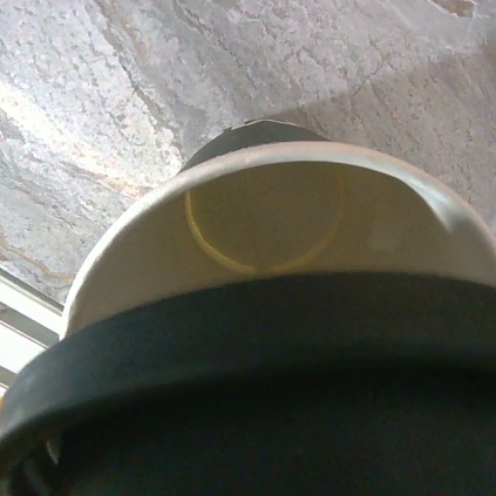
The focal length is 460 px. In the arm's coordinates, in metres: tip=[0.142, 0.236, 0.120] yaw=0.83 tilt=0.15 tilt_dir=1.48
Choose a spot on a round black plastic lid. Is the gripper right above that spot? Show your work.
Round black plastic lid: pixel (296, 358)
Spot straight below the gripper: (270, 233)
Gap right in the image ~ -0.004 m
Gap up in the image ~ 0.036 m (as if seen from straight overhead; perspective puts the point's pixel below the landing spot)
Image right, in the arm's axes = (cos(yaw), sin(yaw)) = (cos(0.83), sin(0.83)) = (0.675, 0.738)
Image up, in the arm's axes = (-sin(yaw), cos(yaw)) = (-0.738, 0.675)
Move = gap right * image right + gap up * image up = -0.004 * (0.675, 0.738) + 0.036 * (-0.738, 0.675) = (-0.029, 0.021) m
New position = tip + move = (0.142, 0.236) + (-0.029, 0.021) = (0.113, 0.257) m
Distance to move = sqrt((-0.029)**2 + 0.021**2) = 0.036 m
Lined up (within 0.02 m)? 0.036 >= 0.02, so no
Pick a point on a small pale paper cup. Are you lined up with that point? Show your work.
Small pale paper cup: pixel (272, 223)
Spot straight below the gripper: (270, 233)
Gap right in the image ~ 0.001 m
Gap up in the image ~ 0.005 m
Image right, in the arm's axes = (cos(yaw), sin(yaw)) = (cos(0.83), sin(0.83)) = (0.675, 0.738)
Image up, in the arm's axes = (-sin(yaw), cos(yaw)) = (-0.738, 0.675)
Move = gap right * image right + gap up * image up = 0.001 * (0.675, 0.738) + 0.005 * (-0.738, 0.675) = (-0.003, 0.004) m
New position = tip + move = (0.142, 0.236) + (-0.003, 0.004) = (0.139, 0.240) m
Distance to move = sqrt((-0.003)**2 + 0.004**2) = 0.005 m
Lined up (within 0.02 m)? 0.005 < 0.02, so yes
